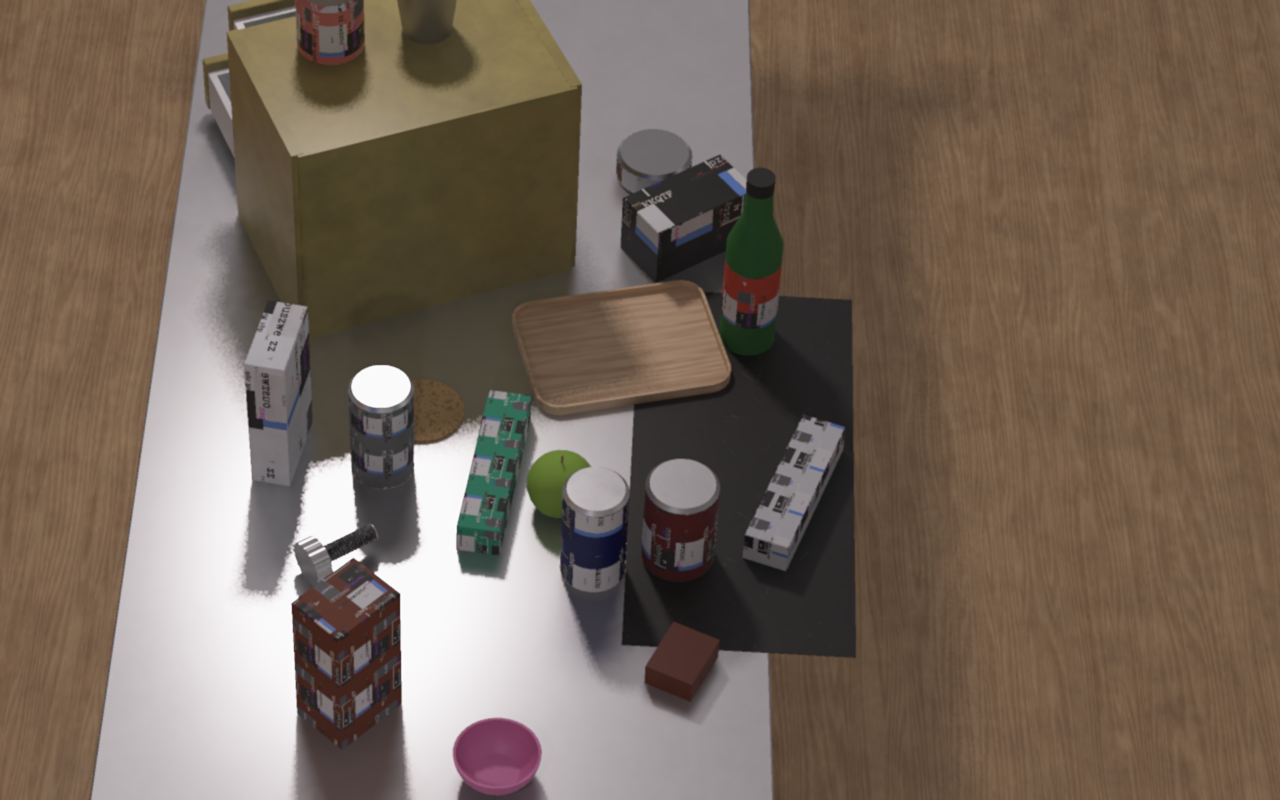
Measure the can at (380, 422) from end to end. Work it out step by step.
Physical span ≈ 13.1 cm
Edges: (380, 366), (382, 488)
Apparent span = √((382 − 380)² + (488 − 366)²) = 122 px
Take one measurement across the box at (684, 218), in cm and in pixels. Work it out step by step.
Physical span ≈ 9.9 cm
Edges: (667, 178), (703, 260)
Apparent span = √((703 − 667)² + (260 − 178)²) = 90 px
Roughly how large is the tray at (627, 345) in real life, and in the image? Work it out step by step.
Physical span ≈ 21.5 cm
Edges: (523, 361), (718, 332)
Apparent span = √((718 − 523)² + (361 − 332)²) = 197 px
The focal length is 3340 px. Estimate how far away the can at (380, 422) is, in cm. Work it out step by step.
Distance from the camera = focal length × physical span ÷ apparent span = 3340 × 13.1 ÷ 122 = 358.6 cm
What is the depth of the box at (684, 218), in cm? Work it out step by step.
Distance from the camera = focal length × physical span ÷ apparent span = 3340 × 9.9 ÷ 90 = 367.4 cm
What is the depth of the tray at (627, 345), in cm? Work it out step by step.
Distance from the camera = focal length × physical span ÷ apparent span = 3340 × 21.5 ÷ 197 = 364.5 cm
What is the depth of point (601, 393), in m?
3.529
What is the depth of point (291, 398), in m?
3.359
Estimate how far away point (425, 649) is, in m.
3.283
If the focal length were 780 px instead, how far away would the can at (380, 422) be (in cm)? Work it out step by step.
Distance from the camera = focal length × physical span ÷ apparent span = 780 × 13.1 ÷ 122 = 83.8 cm
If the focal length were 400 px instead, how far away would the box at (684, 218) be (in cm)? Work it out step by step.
Distance from the camera = focal length × physical span ÷ apparent span = 400 × 9.9 ÷ 90 = 44.0 cm
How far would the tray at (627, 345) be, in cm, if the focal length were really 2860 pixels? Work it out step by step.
Distance from the camera = focal length × physical span ÷ apparent span = 2860 × 21.5 ÷ 197 = 312.1 cm
